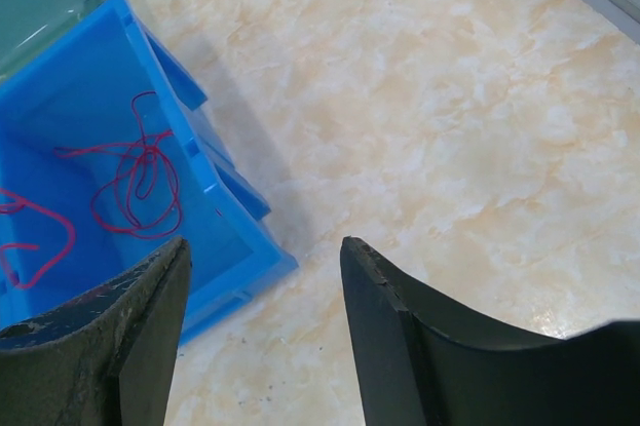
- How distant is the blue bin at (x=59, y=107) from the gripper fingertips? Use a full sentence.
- The distance separating the blue bin at (x=59, y=107) from the fingertips is 31.1 cm.
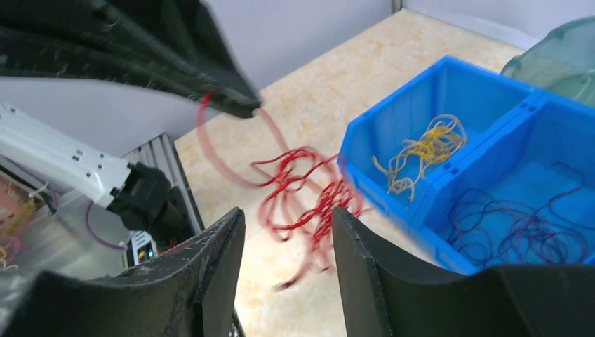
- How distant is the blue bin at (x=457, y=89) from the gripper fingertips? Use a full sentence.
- The distance separating the blue bin at (x=457, y=89) from the fingertips is 44.9 cm.
